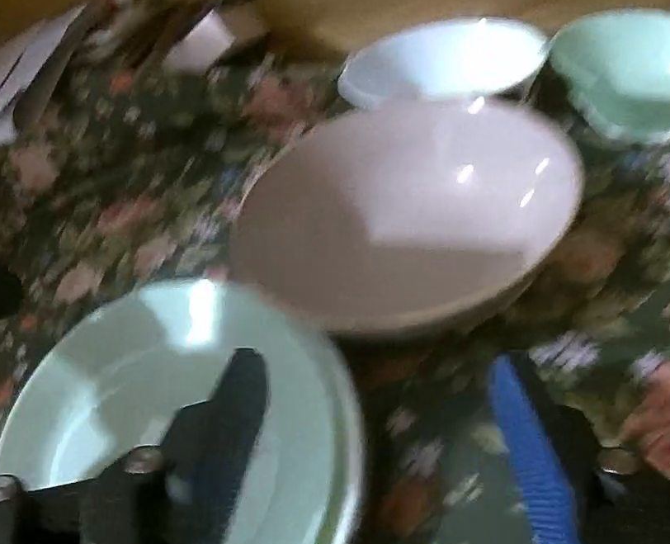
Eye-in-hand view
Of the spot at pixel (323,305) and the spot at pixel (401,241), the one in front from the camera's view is the spot at pixel (323,305).
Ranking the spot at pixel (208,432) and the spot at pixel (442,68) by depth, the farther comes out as the spot at pixel (442,68).
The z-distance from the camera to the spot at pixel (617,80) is 0.314 m.
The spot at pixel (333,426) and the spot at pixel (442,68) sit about 0.300 m from each other.
